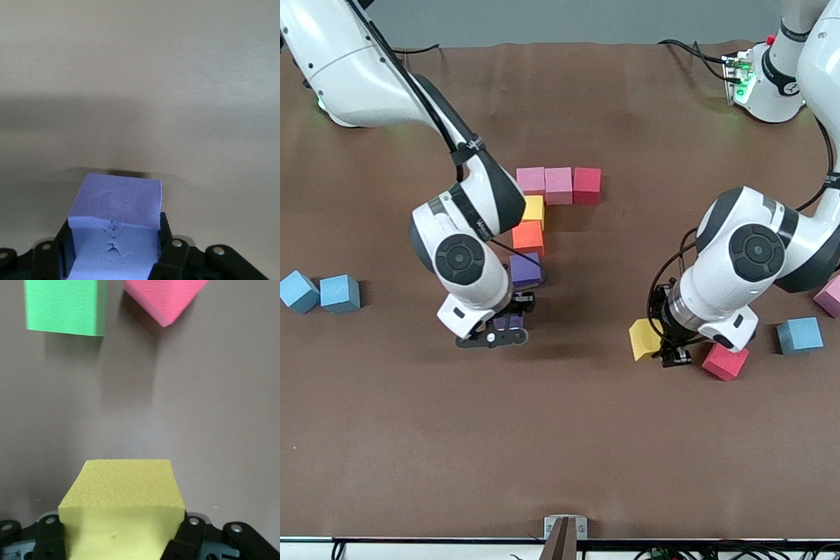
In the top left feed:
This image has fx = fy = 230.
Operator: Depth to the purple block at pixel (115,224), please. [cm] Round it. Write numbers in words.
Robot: Thirteen centimetres.
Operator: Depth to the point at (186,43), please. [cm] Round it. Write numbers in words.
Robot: Eighteen centimetres.
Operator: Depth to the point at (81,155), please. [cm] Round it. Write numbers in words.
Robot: Twenty centimetres.
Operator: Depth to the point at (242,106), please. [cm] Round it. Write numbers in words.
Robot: Nineteen centimetres.
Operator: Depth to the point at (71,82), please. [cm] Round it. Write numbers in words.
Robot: Nineteen centimetres.
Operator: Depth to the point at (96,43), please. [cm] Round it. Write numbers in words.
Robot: Nineteen centimetres.
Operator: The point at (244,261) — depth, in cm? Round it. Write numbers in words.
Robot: Ten centimetres.
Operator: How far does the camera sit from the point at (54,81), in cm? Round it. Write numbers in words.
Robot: Nineteen centimetres.
